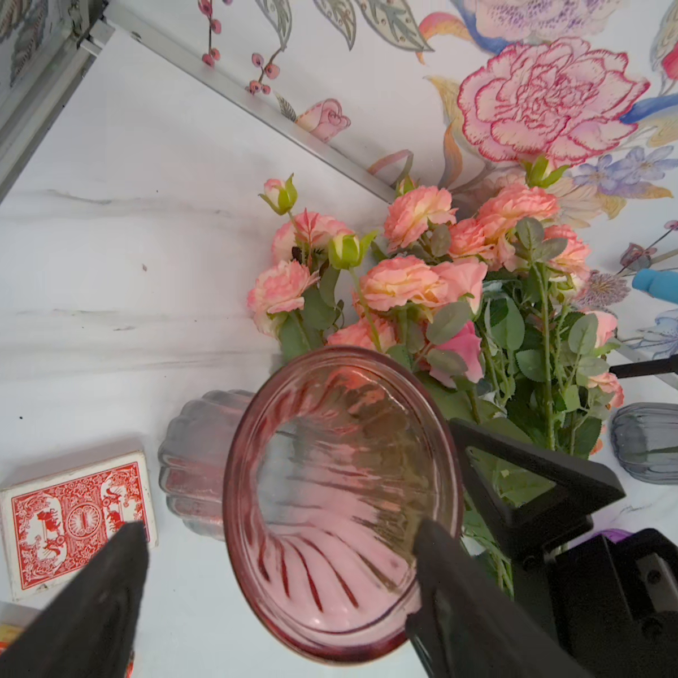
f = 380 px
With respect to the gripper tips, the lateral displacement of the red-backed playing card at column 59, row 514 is 15.2 centimeters left.
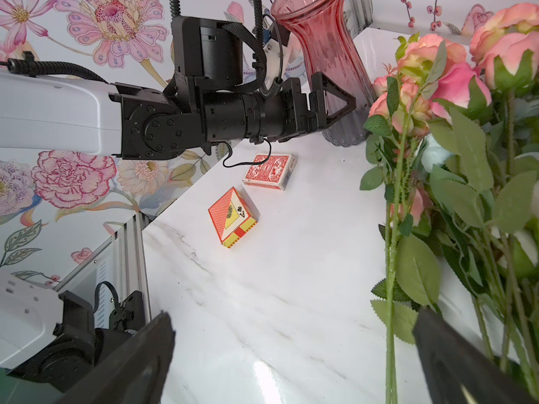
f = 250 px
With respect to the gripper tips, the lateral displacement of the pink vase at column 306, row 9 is 1.3 centimeters right.
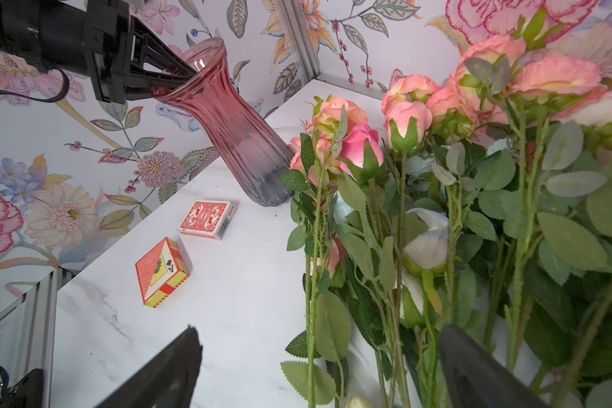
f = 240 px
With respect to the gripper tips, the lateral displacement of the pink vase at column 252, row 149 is 9.4 centimeters left.
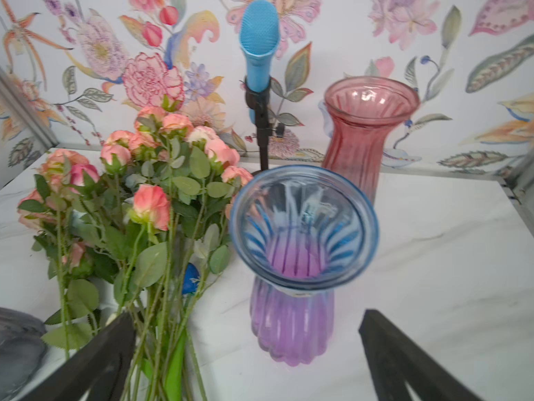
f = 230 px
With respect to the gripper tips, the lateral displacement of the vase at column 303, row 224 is 4.8 centimeters right.
